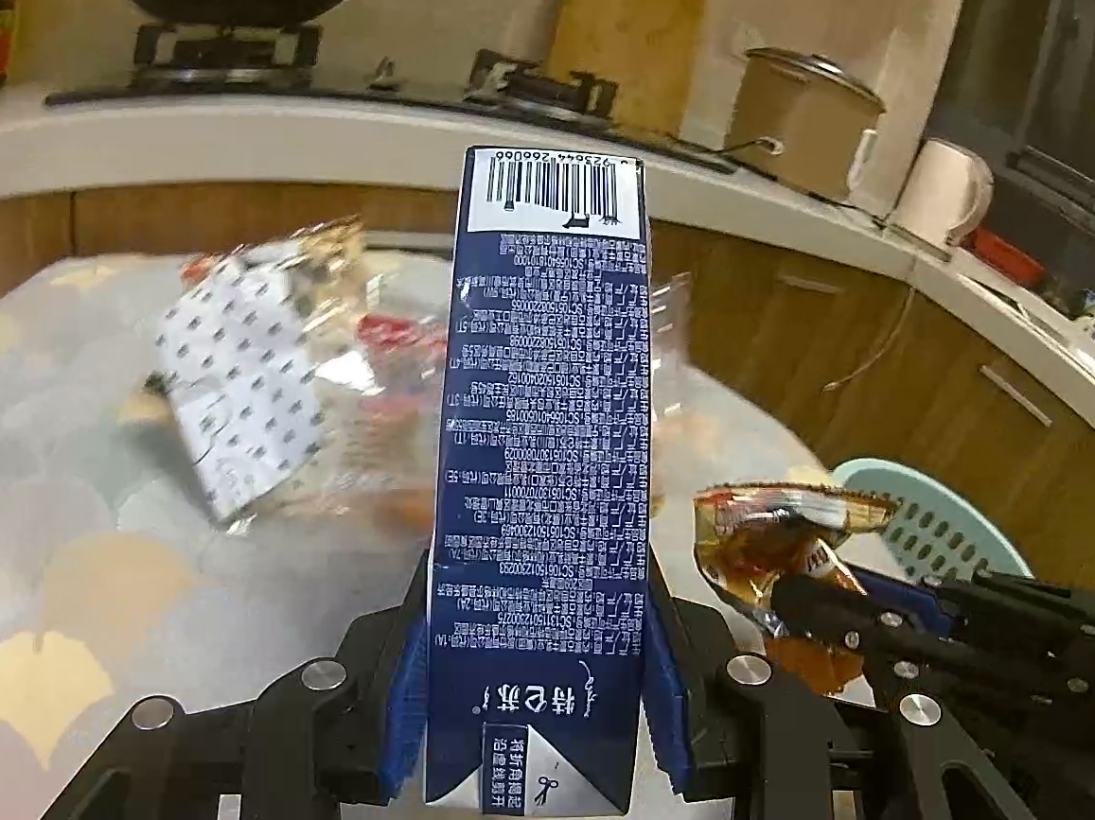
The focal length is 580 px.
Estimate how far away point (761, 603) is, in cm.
17.9
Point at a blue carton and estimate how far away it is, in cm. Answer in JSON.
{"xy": [545, 457], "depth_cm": 9.9}
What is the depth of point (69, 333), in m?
0.237
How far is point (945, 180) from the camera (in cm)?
88.8
